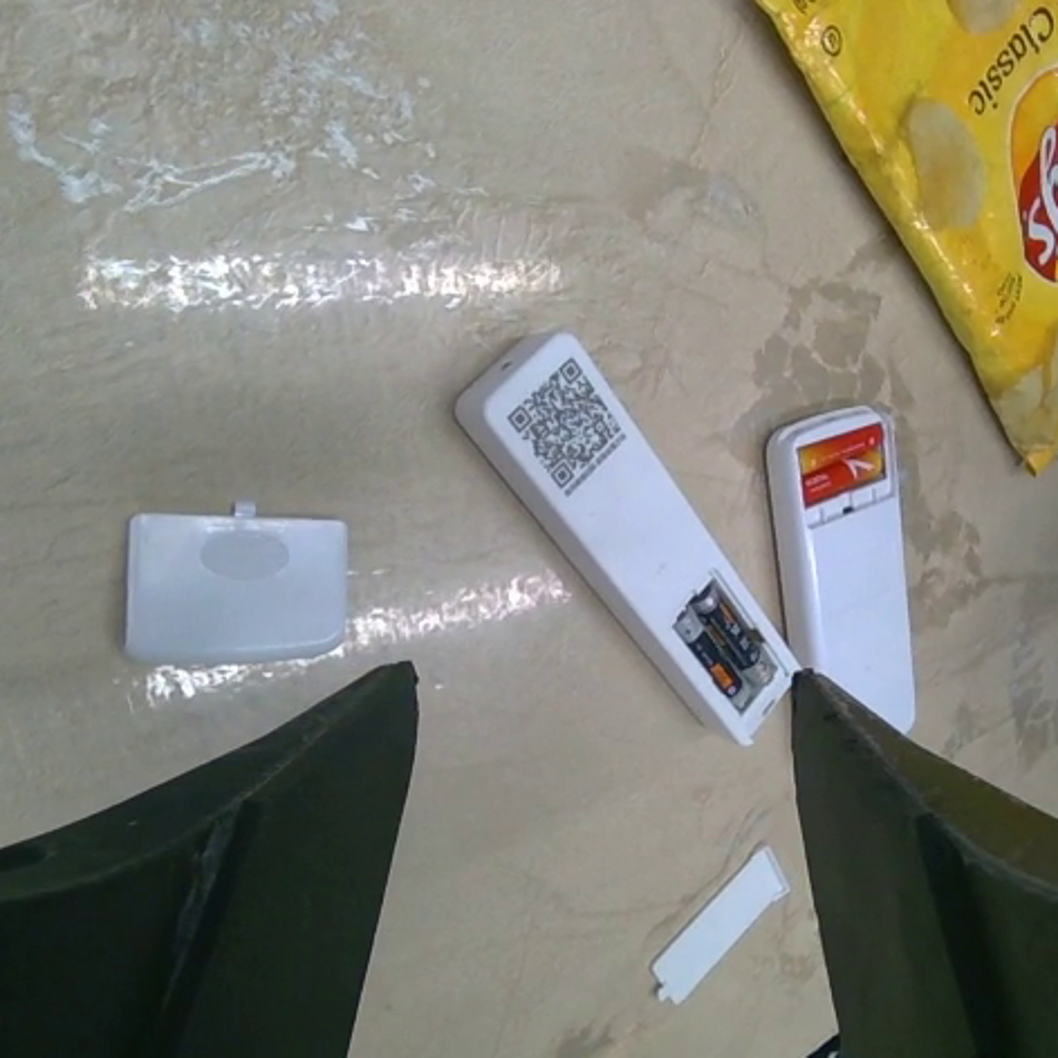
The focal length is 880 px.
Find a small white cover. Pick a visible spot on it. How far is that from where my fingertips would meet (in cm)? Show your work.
Where the fingertips would meet: at (600, 685), depth ≈ 14.8 cm
Small white cover: at (238, 588), depth ≈ 20.8 cm
Ahead = object depth - fingertip depth = 20.8 - 14.8 = 6.0 cm
Right of the fingertips ≈ -9.0 cm
Down from the fingertips ≈ -1.3 cm
Straight-line distance = √(ahead² + right² + down²) = √(6.0² + (-9.0)² + (-1.3)²) = 10.9 cm
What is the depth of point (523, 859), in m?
0.27
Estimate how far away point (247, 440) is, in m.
0.21
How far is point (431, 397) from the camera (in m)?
0.23
